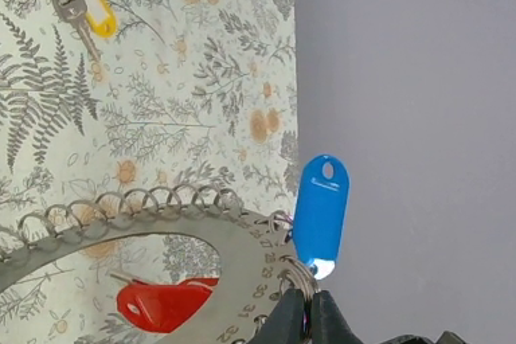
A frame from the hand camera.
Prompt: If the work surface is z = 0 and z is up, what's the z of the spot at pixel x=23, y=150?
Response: Relative to the work surface, the height of the spot at pixel x=23, y=150 is 0.0 centimeters.

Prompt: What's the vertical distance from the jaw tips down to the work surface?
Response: The fingertips are 25.1 centimeters off the work surface.

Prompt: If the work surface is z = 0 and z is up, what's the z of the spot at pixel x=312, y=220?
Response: Relative to the work surface, the height of the spot at pixel x=312, y=220 is 23.9 centimeters.

